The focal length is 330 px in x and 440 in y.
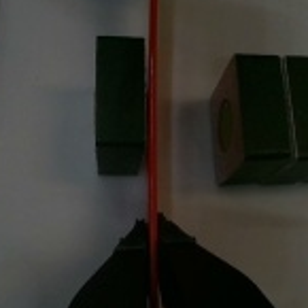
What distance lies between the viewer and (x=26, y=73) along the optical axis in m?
0.16

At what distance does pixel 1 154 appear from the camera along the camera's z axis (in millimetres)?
153

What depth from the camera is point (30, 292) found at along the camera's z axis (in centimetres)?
14.2

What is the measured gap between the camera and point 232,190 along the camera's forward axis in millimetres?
164

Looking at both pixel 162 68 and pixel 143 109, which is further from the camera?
pixel 162 68

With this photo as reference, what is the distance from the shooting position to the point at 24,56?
0.540ft

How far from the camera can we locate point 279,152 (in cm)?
13.5

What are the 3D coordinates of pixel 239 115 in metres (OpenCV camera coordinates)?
(0.035, -0.012, 0.138)

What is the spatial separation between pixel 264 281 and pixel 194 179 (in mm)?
50

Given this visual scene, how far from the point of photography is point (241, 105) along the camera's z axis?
0.14m

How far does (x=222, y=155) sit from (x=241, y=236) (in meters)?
0.03

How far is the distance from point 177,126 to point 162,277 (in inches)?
2.73

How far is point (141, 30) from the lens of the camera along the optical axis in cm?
17.6

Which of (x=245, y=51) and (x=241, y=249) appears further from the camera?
(x=245, y=51)

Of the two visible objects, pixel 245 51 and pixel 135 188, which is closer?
pixel 135 188

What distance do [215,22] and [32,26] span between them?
0.10 m

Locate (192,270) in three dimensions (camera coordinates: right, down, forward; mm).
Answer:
(11, 26, 95)

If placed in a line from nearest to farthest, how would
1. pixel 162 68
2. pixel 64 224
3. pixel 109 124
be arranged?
pixel 109 124, pixel 64 224, pixel 162 68

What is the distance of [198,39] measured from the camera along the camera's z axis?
179 millimetres

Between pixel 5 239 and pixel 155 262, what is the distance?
0.07 m

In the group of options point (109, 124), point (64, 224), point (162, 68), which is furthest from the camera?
point (162, 68)

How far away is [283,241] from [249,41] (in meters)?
0.08

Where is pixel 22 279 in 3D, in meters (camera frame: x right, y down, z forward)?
(-0.059, 0.042, 0.142)
